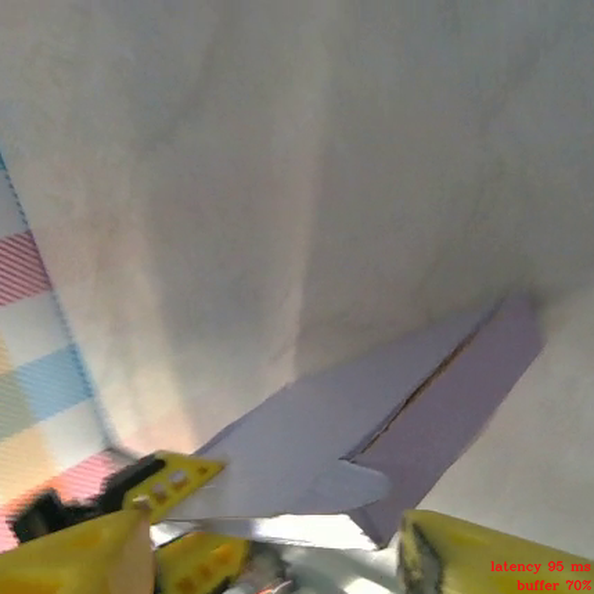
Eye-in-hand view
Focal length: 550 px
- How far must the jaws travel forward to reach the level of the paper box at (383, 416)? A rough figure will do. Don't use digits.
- four inches
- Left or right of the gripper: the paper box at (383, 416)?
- right
